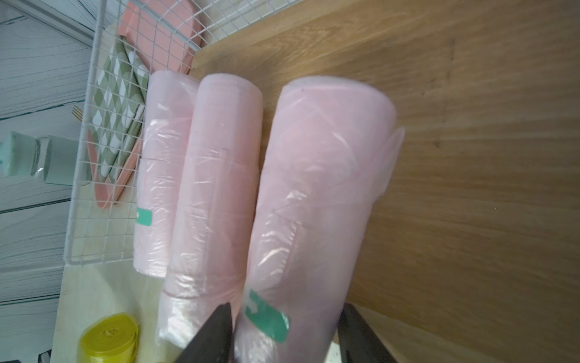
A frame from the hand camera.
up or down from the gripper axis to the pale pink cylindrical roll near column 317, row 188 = up
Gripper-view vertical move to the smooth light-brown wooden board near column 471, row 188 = up
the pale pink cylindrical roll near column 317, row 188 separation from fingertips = 56 millimetres
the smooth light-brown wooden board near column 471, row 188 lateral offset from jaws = right 76 millimetres
